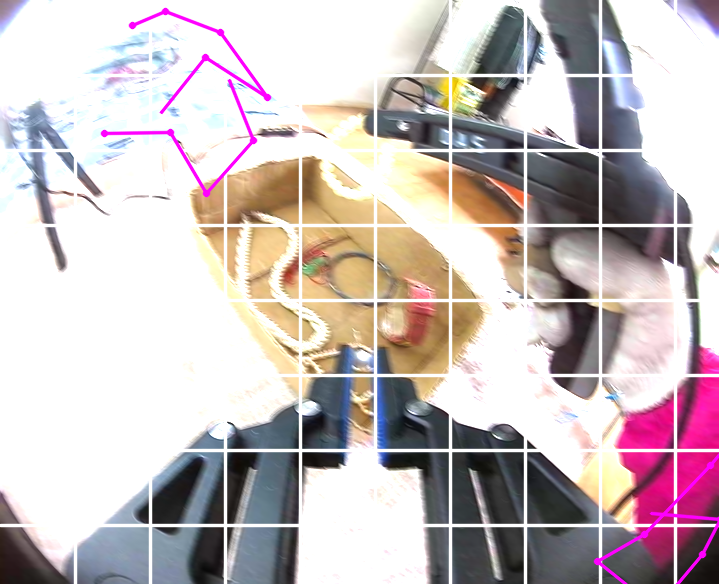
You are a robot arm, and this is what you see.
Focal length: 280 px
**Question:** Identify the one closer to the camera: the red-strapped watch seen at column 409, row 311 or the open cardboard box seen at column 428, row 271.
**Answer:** The red-strapped watch.

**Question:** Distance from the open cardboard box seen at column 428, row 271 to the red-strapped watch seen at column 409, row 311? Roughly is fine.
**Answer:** 75mm.

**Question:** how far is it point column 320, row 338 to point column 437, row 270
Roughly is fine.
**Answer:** 131mm.

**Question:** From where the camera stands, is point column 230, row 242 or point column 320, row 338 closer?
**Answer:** Point column 320, row 338.

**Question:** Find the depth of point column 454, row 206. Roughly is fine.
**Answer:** 1192mm.

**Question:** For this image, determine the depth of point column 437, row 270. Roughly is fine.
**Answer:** 267mm.

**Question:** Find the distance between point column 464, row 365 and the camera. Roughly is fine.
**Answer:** 269mm.

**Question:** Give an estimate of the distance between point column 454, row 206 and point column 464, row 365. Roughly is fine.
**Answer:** 1072mm.

